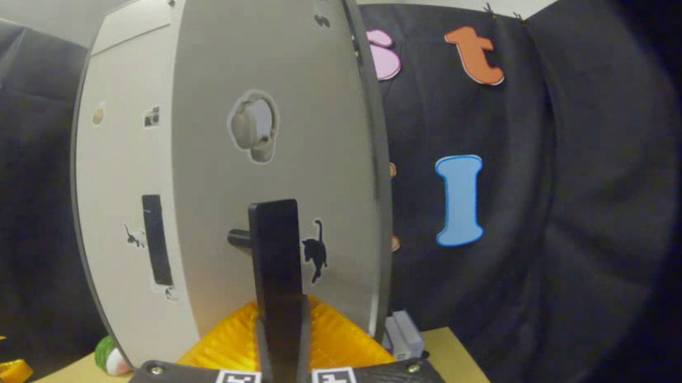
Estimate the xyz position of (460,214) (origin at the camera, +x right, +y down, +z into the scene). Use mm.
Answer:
(384, 82, 781)

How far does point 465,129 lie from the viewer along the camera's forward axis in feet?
2.515

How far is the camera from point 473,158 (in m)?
0.767

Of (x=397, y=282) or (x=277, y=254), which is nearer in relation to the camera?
(x=277, y=254)

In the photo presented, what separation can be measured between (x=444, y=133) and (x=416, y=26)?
0.463m

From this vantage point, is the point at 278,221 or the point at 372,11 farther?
the point at 372,11

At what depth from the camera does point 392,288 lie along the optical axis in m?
0.812

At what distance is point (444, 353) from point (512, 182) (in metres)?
0.660

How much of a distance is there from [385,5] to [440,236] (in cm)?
95.5

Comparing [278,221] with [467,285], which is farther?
[467,285]

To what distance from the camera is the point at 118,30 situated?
4.78 inches

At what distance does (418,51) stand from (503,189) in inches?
23.03

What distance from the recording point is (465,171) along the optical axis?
77.1 centimetres

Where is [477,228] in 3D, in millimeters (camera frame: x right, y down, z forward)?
(454, 134, 779)

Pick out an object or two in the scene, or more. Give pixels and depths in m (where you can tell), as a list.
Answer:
- small grey box (401,334): 0.478 m
- door (258,132)

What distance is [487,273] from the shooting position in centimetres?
79.0

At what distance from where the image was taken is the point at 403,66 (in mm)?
771

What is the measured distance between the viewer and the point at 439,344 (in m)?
0.726
